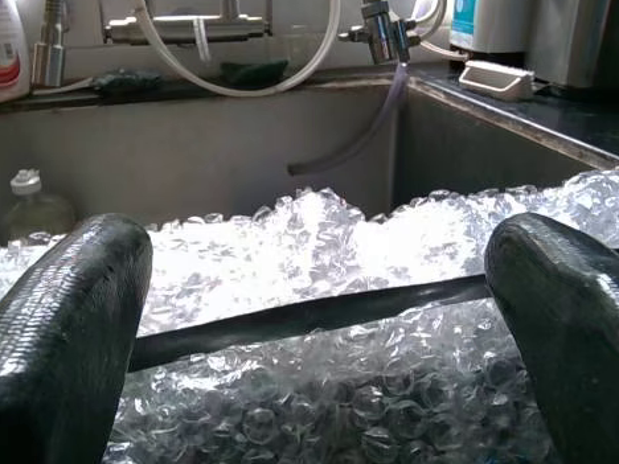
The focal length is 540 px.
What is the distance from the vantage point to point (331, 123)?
2.150 ft

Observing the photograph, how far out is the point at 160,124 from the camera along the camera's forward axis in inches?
23.81

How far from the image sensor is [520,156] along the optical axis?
443 mm

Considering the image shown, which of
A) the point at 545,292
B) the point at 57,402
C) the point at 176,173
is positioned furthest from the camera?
the point at 176,173

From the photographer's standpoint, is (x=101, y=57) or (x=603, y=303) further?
(x=101, y=57)

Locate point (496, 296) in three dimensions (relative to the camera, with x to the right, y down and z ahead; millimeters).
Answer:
(36, 13, 105)

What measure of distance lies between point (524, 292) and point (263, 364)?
9.2cm

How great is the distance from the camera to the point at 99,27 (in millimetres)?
576

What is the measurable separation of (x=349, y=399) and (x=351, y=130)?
0.53 meters

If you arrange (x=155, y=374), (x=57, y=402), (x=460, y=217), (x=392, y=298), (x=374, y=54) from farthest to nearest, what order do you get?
(x=374, y=54)
(x=460, y=217)
(x=392, y=298)
(x=155, y=374)
(x=57, y=402)

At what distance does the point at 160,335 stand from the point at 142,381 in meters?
0.02

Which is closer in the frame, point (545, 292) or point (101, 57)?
point (545, 292)

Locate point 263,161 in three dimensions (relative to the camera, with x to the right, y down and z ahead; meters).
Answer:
(-0.057, -0.087, 0.654)

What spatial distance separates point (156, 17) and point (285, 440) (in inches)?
22.64

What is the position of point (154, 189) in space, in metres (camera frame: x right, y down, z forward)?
(-0.189, -0.051, 0.635)

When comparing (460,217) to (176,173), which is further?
(176,173)

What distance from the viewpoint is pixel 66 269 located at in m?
0.07

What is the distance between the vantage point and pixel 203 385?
156 mm

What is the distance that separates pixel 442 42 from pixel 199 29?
31.1 centimetres

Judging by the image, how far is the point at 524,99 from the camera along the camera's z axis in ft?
1.66

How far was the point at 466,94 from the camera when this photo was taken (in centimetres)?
53.4

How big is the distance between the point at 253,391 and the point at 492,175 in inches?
15.14

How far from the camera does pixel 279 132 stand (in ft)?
2.11
